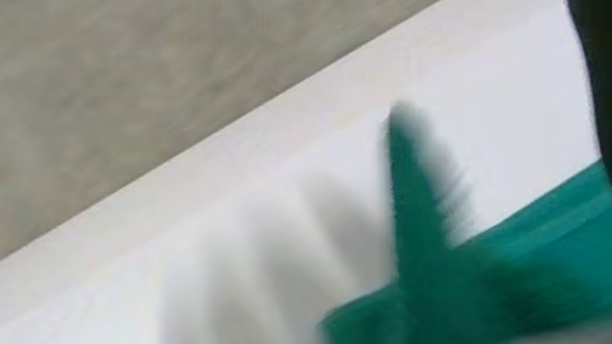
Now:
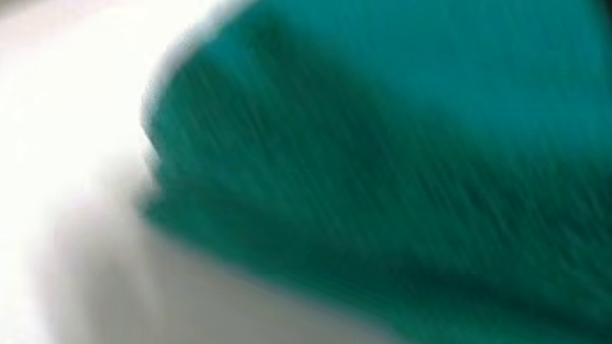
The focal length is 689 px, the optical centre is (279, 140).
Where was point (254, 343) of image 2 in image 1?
out of view
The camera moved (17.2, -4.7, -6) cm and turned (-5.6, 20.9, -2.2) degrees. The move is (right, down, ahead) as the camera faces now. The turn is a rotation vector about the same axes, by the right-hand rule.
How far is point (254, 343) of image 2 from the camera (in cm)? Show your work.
Same point in image 1: out of view, so can't triangulate
Estimated depth ≈ 32.1 cm
